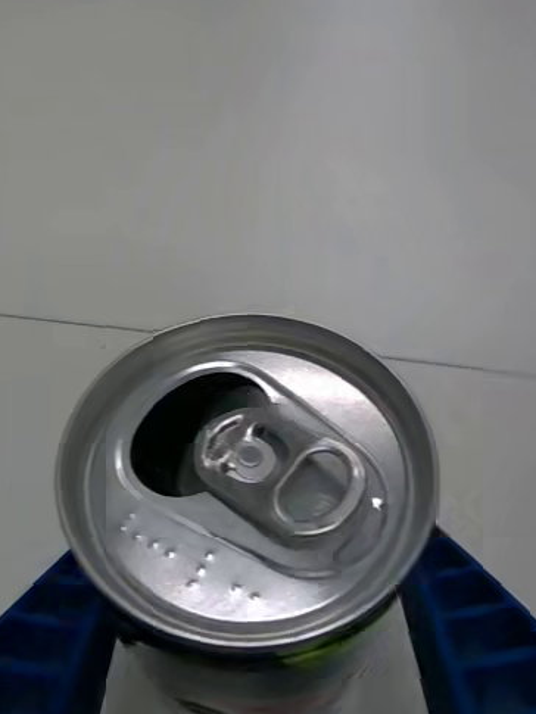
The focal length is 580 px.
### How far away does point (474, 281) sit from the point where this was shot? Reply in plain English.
Looks like 10.4 inches.

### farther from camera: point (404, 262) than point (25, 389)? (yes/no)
yes

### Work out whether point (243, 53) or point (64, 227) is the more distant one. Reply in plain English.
That would be point (243, 53).

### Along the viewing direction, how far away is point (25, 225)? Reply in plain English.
Roughly 11.0 inches from the viewpoint.

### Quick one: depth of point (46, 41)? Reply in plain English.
Roughly 16.7 inches from the viewpoint.

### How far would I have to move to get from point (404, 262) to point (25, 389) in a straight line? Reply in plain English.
Straight line: 6.8 inches.

